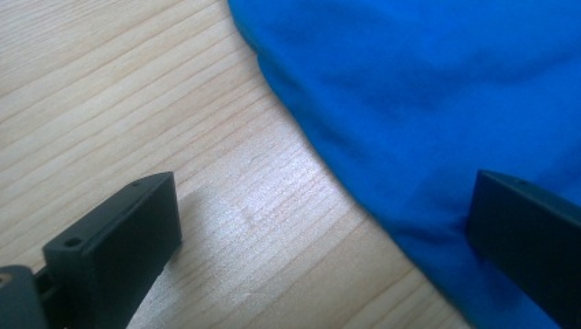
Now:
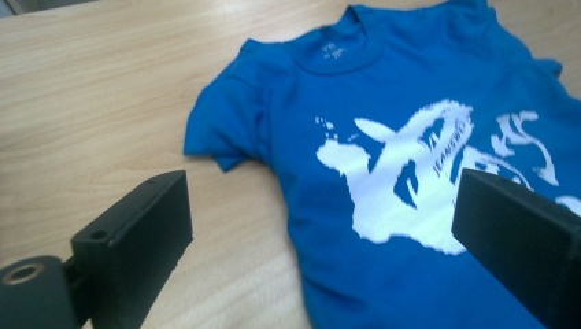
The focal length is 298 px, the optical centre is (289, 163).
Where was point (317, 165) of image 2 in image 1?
out of view
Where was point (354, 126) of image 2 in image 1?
out of view
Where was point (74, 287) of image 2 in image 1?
on the gripper
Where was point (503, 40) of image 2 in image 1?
out of view
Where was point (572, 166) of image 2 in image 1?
out of view
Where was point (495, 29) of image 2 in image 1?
out of view
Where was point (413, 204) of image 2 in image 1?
out of view
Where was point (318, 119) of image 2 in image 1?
out of view
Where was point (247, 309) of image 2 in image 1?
[192, 27]
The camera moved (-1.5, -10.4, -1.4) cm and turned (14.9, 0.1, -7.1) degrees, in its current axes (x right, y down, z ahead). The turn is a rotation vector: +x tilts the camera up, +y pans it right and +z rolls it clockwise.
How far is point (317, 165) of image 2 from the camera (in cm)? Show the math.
Same point in image 1: out of view, so can't triangulate
Depth ≈ 18.1 cm
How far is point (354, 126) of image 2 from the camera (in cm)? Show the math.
Same point in image 1: out of view, so can't triangulate
Depth ≈ 21.6 cm
